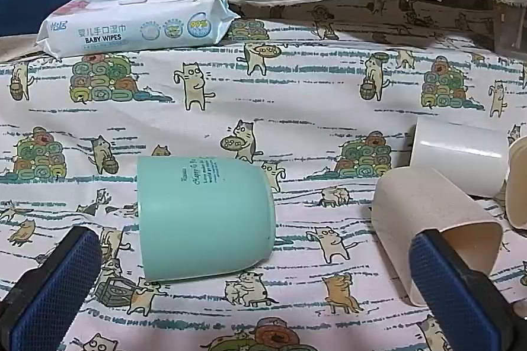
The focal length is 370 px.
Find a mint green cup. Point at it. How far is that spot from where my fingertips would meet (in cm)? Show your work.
Where the fingertips would meet: pixel (252, 218), depth: about 13.1 cm
Mint green cup: pixel (207, 211), depth: about 22.1 cm
Forward = object depth - fingertip depth = 22.1 - 13.1 = 9.0 cm
Right of the fingertips: about -2.8 cm
Down from the fingertips: about 1.9 cm
Straight-line distance = sqrt(forward^2 + right^2 + down^2) = sqrt(9.0^2 + (-2.8)^2 + 1.9^2) = 9.6 cm
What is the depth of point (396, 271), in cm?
24.9
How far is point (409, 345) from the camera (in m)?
0.181
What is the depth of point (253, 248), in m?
0.236
